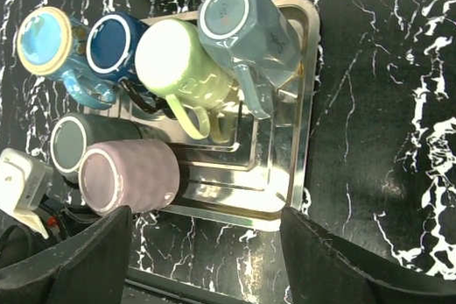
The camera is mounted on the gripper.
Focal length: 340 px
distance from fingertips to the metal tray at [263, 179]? 25.1 cm
